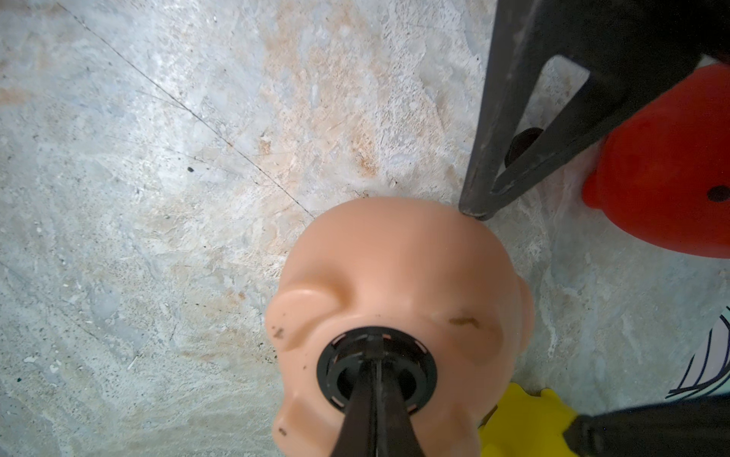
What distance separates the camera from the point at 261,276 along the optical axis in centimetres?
17.4

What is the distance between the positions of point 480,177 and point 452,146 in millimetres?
85

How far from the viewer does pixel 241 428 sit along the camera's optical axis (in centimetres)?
20.6

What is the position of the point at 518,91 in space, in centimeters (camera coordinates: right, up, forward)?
(4.2, 3.5, 7.3)

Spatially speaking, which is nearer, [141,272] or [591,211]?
[141,272]

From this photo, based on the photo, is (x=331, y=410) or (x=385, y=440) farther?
(x=331, y=410)

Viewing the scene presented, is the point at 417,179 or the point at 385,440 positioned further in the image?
the point at 417,179

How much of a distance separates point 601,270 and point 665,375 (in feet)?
0.639

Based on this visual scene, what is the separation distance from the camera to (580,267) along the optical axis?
0.227 meters

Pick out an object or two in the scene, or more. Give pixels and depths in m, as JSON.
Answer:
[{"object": "red piggy bank", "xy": [667, 178], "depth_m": 0.134}, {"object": "black plug", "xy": [332, 355], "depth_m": 0.093}]

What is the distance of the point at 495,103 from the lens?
0.254ft

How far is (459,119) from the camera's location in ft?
0.558

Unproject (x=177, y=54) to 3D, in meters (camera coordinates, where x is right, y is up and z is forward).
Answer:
(-0.101, 0.083, 0.133)

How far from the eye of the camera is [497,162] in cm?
9.2

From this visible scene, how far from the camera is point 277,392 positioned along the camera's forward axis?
20.3 cm

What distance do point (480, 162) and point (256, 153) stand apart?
125 millimetres

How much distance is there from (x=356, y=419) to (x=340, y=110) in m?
0.143

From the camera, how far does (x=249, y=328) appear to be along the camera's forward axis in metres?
0.183
